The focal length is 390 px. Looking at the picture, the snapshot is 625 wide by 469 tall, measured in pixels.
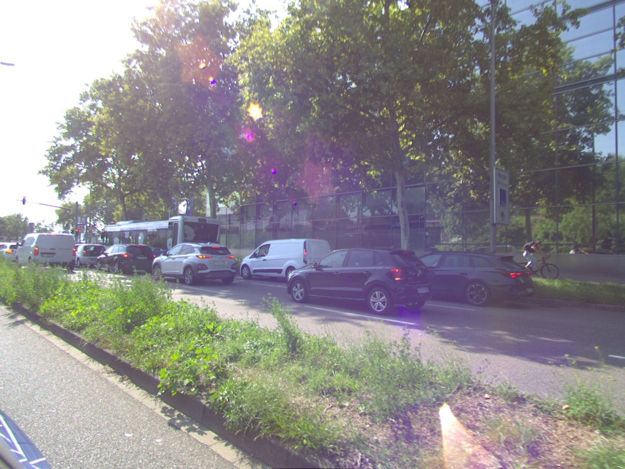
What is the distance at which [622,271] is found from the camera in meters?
18.5

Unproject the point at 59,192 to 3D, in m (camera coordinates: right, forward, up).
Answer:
(-23.17, 35.80, 3.69)

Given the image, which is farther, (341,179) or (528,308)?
(341,179)

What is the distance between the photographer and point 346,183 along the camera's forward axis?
71.5 ft

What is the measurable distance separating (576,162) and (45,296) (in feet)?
90.6

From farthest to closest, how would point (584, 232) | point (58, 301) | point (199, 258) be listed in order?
point (584, 232)
point (199, 258)
point (58, 301)

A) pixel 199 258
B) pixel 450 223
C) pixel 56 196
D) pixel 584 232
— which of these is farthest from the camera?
pixel 450 223

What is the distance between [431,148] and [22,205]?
135ft

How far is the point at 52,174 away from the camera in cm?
3427

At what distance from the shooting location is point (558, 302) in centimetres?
1085

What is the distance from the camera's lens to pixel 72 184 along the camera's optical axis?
3722 cm

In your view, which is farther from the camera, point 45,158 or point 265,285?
point 45,158

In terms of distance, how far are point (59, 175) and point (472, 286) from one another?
120ft

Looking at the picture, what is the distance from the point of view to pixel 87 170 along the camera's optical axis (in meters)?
35.5

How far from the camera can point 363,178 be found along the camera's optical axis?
871 inches

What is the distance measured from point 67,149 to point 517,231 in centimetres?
5769

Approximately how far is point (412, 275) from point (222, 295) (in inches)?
231

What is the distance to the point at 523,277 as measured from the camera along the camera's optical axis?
9.87 m

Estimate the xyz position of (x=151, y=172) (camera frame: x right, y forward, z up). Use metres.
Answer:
(-10.70, 25.97, 4.01)

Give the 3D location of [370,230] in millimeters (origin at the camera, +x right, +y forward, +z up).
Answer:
(5929, 39831, 460)

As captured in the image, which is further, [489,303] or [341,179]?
[341,179]

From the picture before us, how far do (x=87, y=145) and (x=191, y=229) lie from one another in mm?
25394

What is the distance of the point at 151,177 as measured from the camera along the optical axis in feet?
86.6
